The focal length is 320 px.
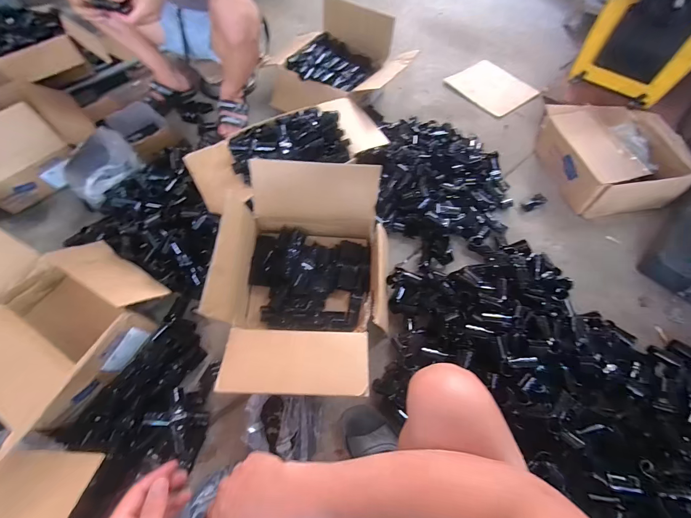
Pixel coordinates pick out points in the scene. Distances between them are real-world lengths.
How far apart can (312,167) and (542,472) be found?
818 millimetres

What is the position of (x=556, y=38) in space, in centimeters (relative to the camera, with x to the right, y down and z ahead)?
(118.9, -124.1, 179.4)

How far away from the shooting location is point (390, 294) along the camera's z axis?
33.00 inches

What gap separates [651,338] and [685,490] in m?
0.342

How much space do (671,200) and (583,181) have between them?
0.357m

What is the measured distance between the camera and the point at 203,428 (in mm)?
720

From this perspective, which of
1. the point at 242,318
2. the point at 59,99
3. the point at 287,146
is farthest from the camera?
the point at 59,99

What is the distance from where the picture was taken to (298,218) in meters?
0.846

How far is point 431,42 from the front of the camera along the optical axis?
5.155ft

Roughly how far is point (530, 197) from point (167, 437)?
118.9 cm

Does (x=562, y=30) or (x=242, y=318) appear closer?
(x=242, y=318)

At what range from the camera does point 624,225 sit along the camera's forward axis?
1.011 metres

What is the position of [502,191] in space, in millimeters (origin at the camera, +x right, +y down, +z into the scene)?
(509, -219, 1034)

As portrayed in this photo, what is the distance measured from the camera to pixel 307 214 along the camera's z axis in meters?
0.847

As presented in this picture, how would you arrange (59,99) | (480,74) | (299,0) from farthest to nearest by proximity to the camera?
(299,0) > (480,74) > (59,99)

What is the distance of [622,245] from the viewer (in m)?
0.897

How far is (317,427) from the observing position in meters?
0.719

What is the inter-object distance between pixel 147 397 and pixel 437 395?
66.6 centimetres

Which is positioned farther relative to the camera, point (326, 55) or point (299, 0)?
point (299, 0)

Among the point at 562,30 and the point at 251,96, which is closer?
the point at 251,96

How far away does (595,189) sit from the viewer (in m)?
0.923

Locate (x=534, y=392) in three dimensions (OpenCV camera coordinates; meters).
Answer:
(0.365, 0.257, 0.616)

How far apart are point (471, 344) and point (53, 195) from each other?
1329 mm
